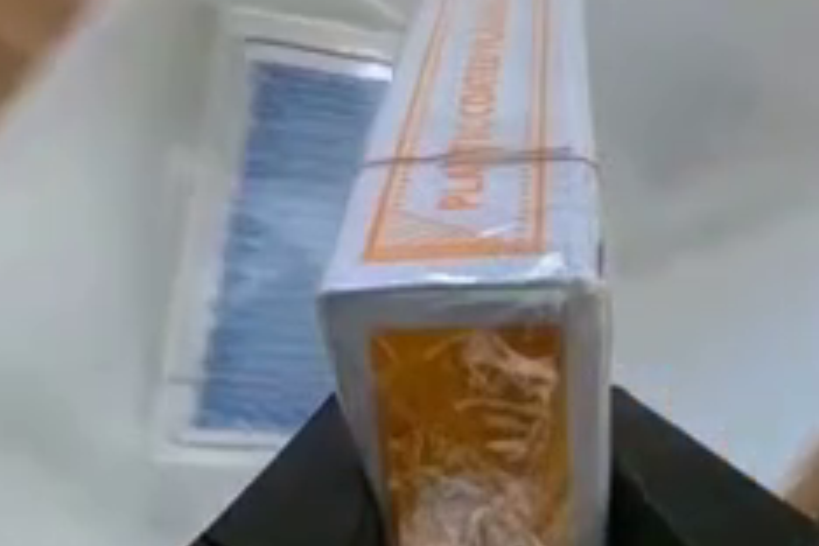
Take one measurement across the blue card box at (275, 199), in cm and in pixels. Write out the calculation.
True size ≈ 9.6 cm
Opposite edges: (227, 464), (308, 20)
Apparent size = sqrt((308 - 227)^2 + (464 - 20)^2) = 451 px
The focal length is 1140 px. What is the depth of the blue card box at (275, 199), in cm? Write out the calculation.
Distance = focal length * true size / apparent size = 1140 * 9.6 / 451 = 24.3 cm
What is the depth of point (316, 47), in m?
0.23
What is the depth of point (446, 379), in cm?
7.8
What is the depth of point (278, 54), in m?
0.23
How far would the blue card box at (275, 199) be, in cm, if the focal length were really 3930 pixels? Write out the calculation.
Distance = focal length * true size / apparent size = 3930 * 9.6 / 451 = 83.7 cm
